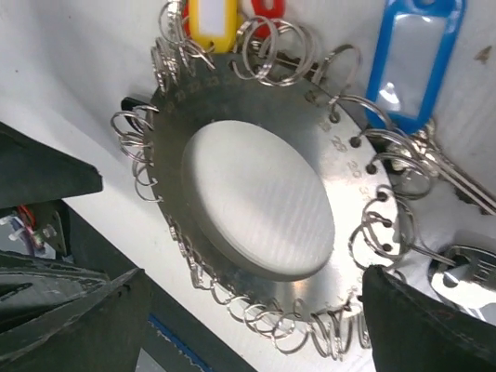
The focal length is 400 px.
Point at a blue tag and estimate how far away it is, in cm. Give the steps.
Pixel: (421, 23)
Edge pixels: (375, 52), (445, 69)
Size in the image = √((445 − 375)² + (69 − 52)²) = 72 px
Real size ≈ 2.2 cm
Distance from the camera = focal length × real size ÷ size in the image = 400 × 2.2 ÷ 72 = 12.2 cm
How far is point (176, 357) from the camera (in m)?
0.361
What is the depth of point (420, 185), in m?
0.141
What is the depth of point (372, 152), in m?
0.146
